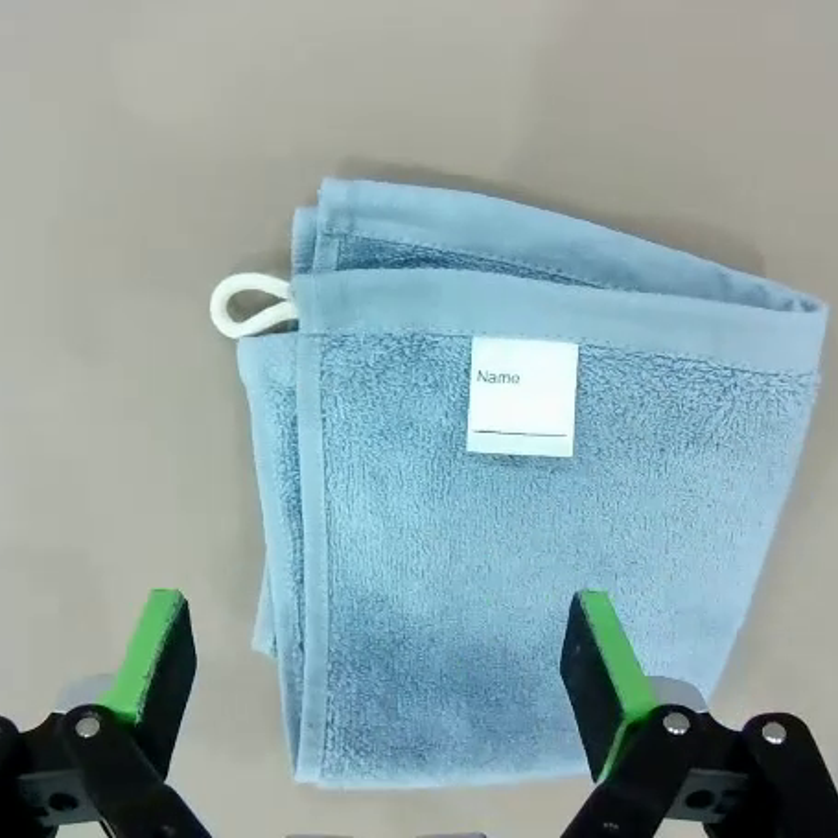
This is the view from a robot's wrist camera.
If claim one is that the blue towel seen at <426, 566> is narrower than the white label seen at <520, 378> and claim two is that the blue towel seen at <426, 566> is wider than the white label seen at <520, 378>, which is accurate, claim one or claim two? claim two
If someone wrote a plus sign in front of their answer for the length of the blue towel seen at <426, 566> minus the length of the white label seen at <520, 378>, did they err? no
